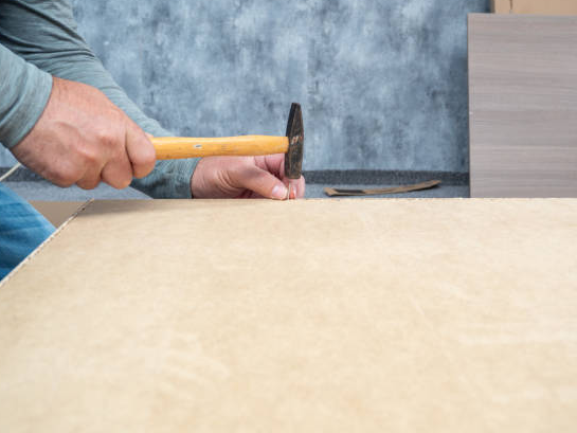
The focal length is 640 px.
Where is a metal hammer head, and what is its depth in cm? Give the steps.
Location: (294, 143)
Edge pixels: (293, 179), (295, 104)
Apparent size = √((295 - 293)² + (179 - 104)²) = 75 px
Real size ≈ 10.0 cm
Depth = focal length · real size / apparent size = 640 · 10.0 / 75 = 85.3 cm
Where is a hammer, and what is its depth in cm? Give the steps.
Location: (241, 145)
Edge pixels: (155, 148), (303, 143)
Apparent size = √((303 - 155)² + (148 - 143)²) = 148 px
Real size ≈ 19.0 cm
Depth = focal length · real size / apparent size = 640 · 19.0 / 148 = 82.2 cm
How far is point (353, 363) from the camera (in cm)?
46.9
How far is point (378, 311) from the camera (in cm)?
52.1
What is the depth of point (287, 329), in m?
0.501
